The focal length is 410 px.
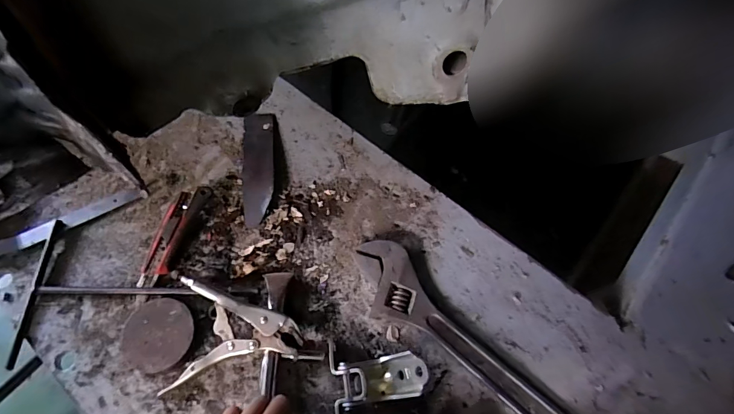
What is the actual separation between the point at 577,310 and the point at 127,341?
0.553 metres

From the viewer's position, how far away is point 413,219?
22.76 inches

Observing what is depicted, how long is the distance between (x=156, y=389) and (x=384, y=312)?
27.8 cm

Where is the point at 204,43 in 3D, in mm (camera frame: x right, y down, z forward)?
(-77, -77, 193)

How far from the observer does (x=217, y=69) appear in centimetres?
20.4

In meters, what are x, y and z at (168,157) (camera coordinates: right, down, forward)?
(-0.300, -0.075, 0.613)

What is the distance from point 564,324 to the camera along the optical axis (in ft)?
1.698

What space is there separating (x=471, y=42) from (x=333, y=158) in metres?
0.420

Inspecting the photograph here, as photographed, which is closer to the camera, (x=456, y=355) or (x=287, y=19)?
(x=287, y=19)

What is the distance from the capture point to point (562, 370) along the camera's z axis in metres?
0.492

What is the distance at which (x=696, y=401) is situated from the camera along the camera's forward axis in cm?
47.7

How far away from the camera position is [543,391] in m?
0.483

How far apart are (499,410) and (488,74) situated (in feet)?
3.179

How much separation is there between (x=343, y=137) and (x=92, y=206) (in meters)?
0.371

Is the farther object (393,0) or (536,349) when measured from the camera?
(536,349)

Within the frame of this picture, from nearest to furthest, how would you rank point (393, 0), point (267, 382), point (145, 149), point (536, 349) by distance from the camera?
point (393, 0), point (267, 382), point (536, 349), point (145, 149)

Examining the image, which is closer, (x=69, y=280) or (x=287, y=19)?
(x=287, y=19)

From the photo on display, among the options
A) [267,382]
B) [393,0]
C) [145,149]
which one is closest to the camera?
[393,0]

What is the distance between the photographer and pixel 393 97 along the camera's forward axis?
0.233m

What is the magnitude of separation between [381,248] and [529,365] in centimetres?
22.8

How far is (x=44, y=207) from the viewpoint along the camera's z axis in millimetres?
565

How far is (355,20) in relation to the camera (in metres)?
0.201

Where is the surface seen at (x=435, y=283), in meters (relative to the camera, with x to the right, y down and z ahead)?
(0.090, 0.101, 0.537)
